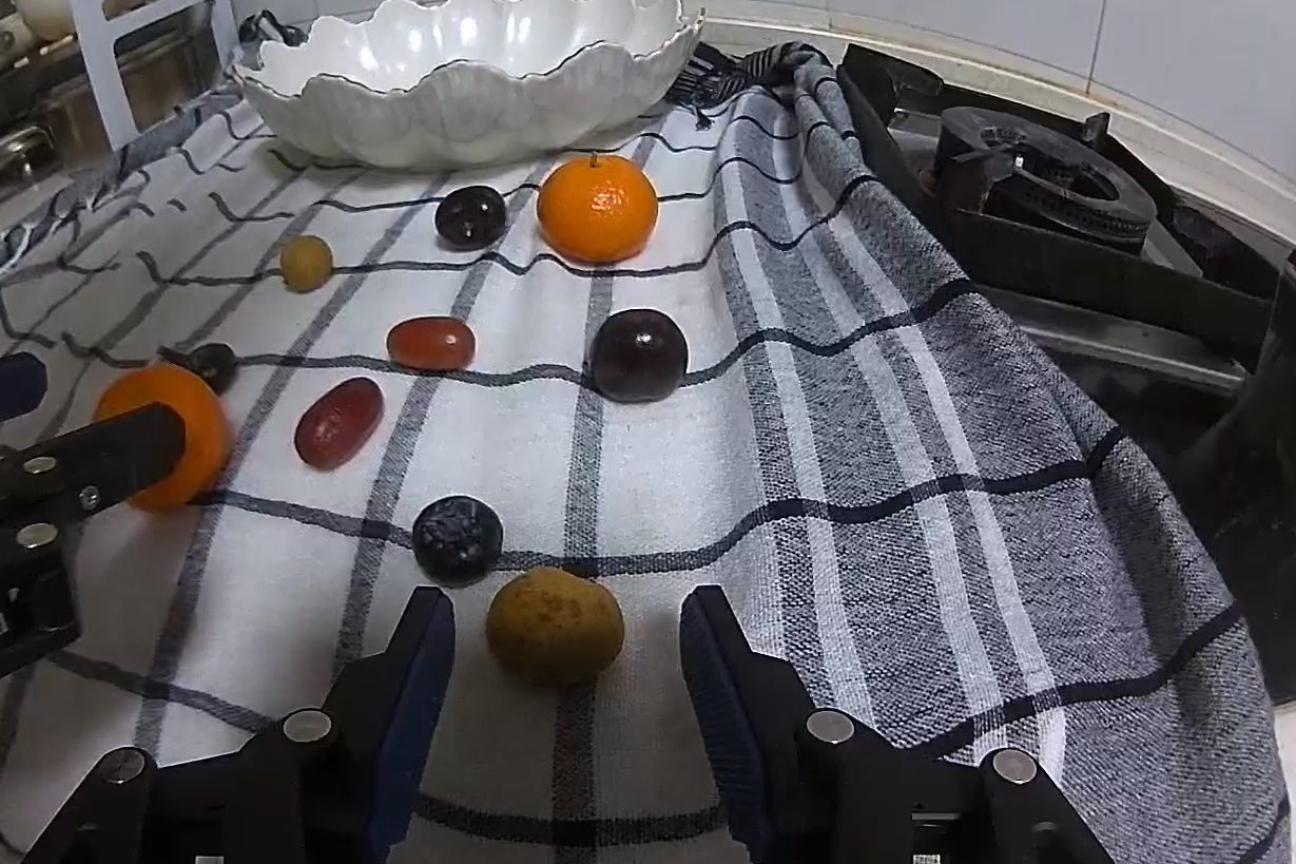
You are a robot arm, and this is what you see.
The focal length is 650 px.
If a person carried the small brown fruit located at column 555, row 628 to the dark plum, would they be moving it farther from the camera or closer to the camera? -> Farther.
Check this for me: is the dark plum wider than 41 millimeters? Yes or no? -> No.
Which way in the image, up or down, should the robot move the dark plum to put it at the blueberry? -> Down.
